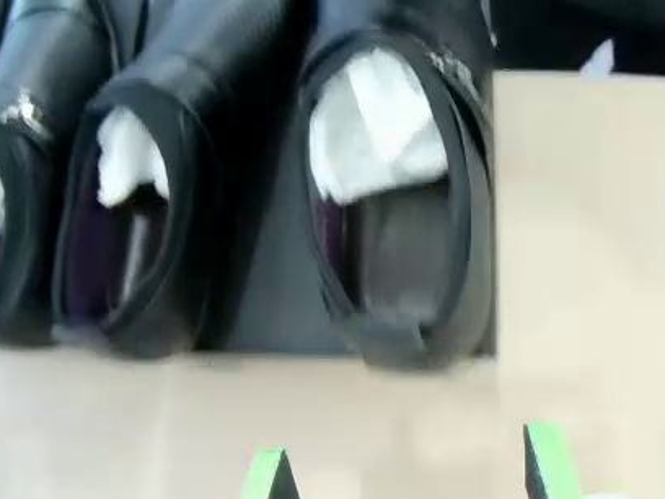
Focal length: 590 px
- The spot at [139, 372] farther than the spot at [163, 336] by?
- 12.6cm.
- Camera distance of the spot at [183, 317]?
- 28.1cm.
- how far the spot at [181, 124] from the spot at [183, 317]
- 9.3cm.
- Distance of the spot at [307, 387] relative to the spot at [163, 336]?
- 12.3cm.
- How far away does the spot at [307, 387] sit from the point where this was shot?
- 36.9cm.
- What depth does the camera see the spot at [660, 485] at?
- 29.4cm.
